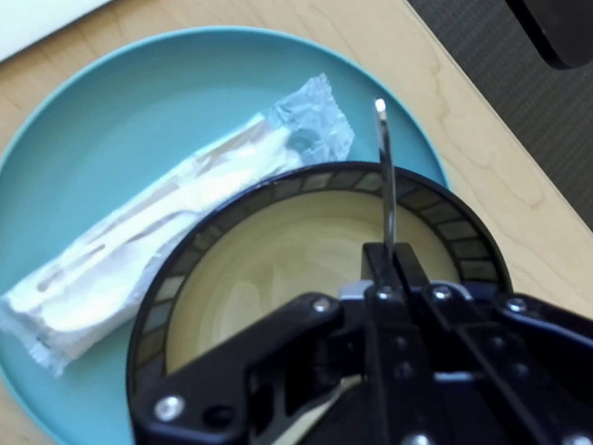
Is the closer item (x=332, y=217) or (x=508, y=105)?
(x=332, y=217)

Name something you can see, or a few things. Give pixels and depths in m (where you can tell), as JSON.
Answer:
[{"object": "bowl", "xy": [274, 266], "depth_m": 0.254}, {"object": "clear-wrapped white packet", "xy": [182, 216]}, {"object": "metal fork", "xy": [387, 185]}, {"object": "plate", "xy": [90, 123], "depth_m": 0.228}]

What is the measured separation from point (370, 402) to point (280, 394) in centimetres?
3.2

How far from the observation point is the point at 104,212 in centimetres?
23.9

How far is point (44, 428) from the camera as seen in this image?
0.786ft

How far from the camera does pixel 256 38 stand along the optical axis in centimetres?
23.0

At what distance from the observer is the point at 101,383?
253 millimetres

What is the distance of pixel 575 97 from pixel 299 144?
3.866 feet

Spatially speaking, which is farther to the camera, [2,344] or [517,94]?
[517,94]

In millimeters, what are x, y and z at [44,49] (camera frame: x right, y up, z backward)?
(-123, 84, -223)

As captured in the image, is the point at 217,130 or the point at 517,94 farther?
the point at 517,94

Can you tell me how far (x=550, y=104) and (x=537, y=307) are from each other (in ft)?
3.970

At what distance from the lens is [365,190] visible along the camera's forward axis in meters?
0.225

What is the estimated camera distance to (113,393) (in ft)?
0.837

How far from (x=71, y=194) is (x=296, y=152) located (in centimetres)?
11.8

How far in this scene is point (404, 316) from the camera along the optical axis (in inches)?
4.50

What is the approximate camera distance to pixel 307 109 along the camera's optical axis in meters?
0.240

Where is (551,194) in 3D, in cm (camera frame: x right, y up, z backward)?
(17.5, 1.9, -30.8)
